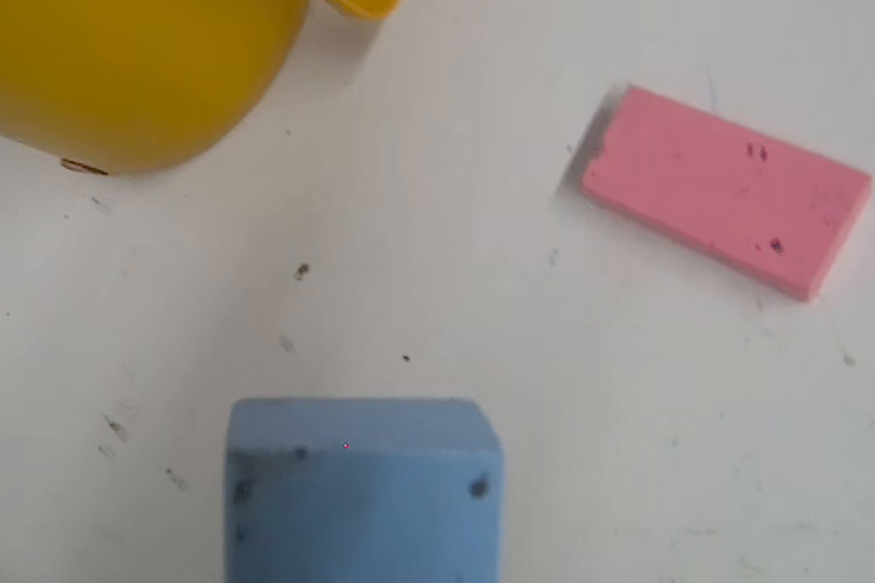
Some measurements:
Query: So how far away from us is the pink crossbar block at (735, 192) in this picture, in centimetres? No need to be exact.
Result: 19
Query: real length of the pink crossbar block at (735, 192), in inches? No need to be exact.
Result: 2
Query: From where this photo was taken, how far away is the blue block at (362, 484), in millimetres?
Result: 79
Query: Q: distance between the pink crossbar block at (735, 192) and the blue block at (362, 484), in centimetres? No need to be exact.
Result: 15
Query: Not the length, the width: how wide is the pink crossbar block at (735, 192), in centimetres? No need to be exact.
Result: 3
